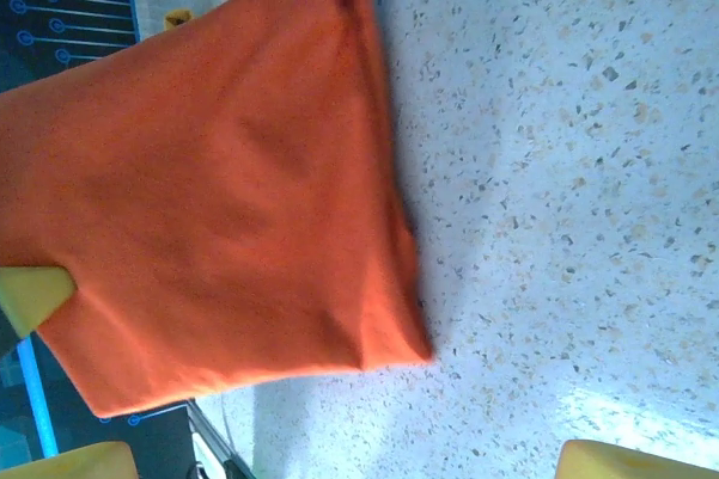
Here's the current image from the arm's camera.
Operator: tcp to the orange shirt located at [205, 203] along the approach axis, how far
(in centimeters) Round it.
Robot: That'd be 17 cm.
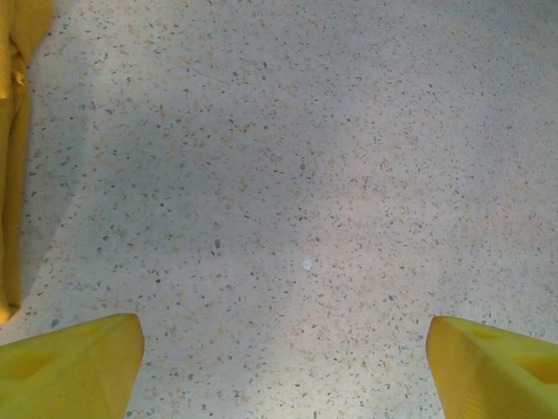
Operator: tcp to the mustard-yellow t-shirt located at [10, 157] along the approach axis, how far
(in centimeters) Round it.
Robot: That'd be 10 cm.
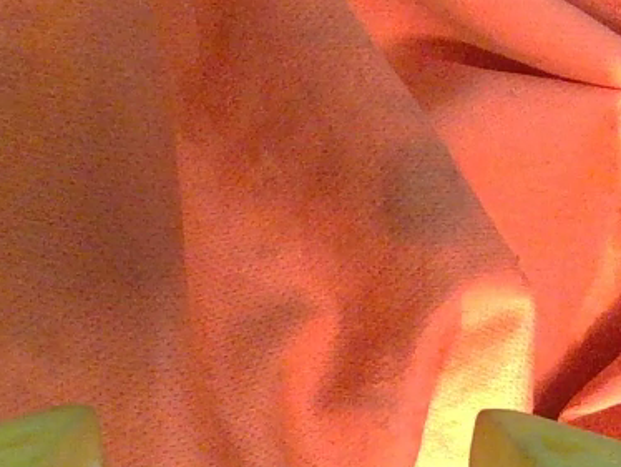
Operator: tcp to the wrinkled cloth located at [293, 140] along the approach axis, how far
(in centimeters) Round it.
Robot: That'd be 8 cm.
